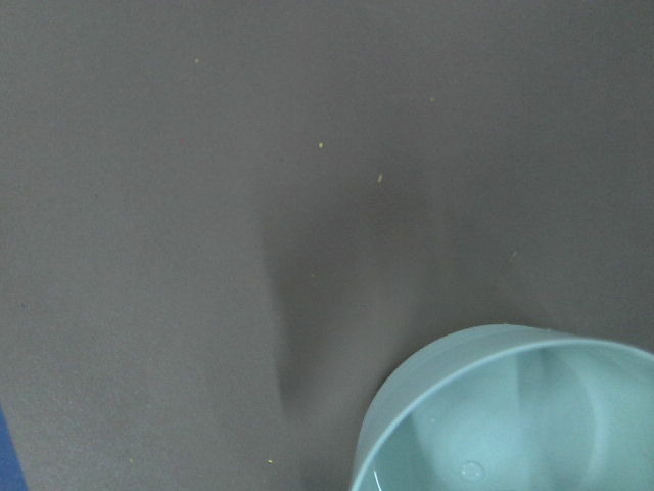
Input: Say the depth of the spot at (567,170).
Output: Looks like 6.6 inches.
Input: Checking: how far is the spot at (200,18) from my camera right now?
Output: 5.9 inches.
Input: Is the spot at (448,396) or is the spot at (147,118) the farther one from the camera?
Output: The more distant is the spot at (448,396).
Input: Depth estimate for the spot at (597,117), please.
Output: The spot at (597,117) sits about 6.5 inches away.
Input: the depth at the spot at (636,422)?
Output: Roughly 6.9 inches.
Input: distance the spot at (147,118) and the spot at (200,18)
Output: Roughly 1.4 inches.
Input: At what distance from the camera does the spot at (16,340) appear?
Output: Depth: 6.5 inches.
